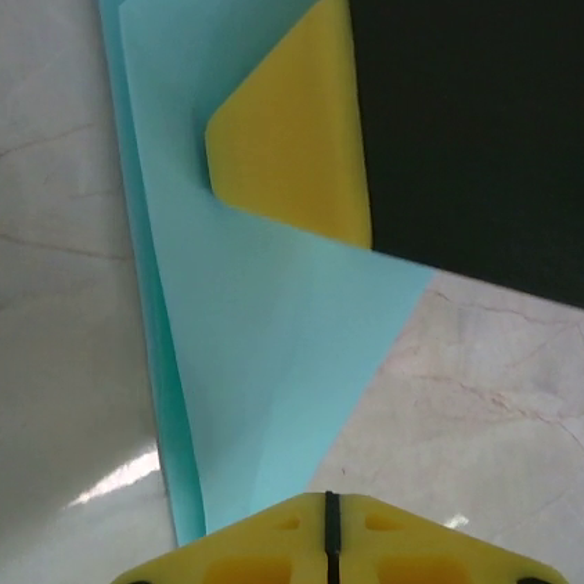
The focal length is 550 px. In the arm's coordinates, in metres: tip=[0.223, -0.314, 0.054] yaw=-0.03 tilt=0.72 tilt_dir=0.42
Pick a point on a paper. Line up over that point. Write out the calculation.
Paper: pixel (288, 316)
Spot straight below the gripper: (230, 454)
Gap right in the image ~ 0.015 m
Gap up in the image ~ 0.029 m
Image right, in the arm's axes = (cos(yaw), sin(yaw)) = (cos(-0.03), sin(-0.03)) = (1.000, -0.030)
Image up, in the arm's axes = (-sin(yaw), cos(yaw)) = (0.030, 1.000)
Move = gap right * image right + gap up * image up = 0.015 * (1.000, -0.030) + 0.029 * (0.030, 1.000) = (0.016, 0.029) m
Goal = tip + move = (0.223, -0.314) + (0.016, 0.029) = (0.239, -0.285) m
Length of the move = sqrt(0.016**2 + 0.029**2) = 0.033 m
Lined up to begin with (within 0.02 m)? 0.033 >= 0.02, so no
